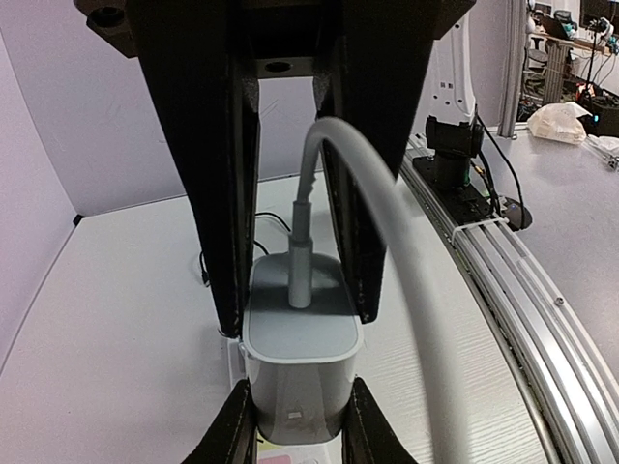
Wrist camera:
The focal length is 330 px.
Input: What is the distance between the camera and point <340, 205>?
Output: 7.2 cm
Input: distance camera point <78, 144>
Output: 59.0 cm
Input: what is distance of point <472, 405> to the camera
Output: 26.2 cm
Input: How much distance lies between point <503, 365> and point <397, 360>, point to point?
Output: 12.1 cm
